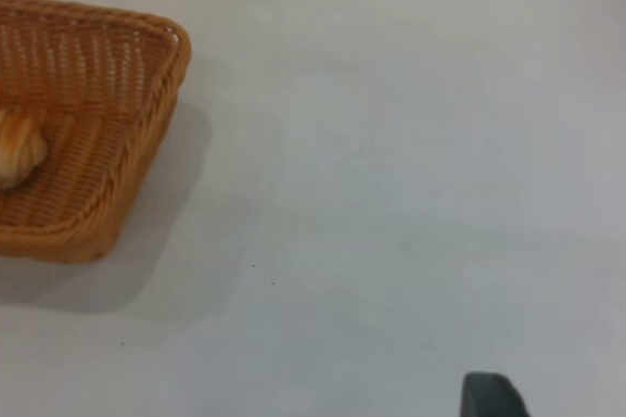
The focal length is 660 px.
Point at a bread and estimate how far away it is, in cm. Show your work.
Pixel: (8, 147)
Endpoints: (8, 110), (8, 188)
Size in the image = 188 - 110 = 78 px
Actual size ~ 5.5 cm
Depth = focal length * actual size / size in the image = 660 * 5.5 / 78 = 46.5 cm
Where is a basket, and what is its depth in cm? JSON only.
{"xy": [100, 71], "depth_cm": 50.5}
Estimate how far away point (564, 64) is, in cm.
57.9
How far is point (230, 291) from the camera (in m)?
0.462
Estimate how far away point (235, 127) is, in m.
0.539
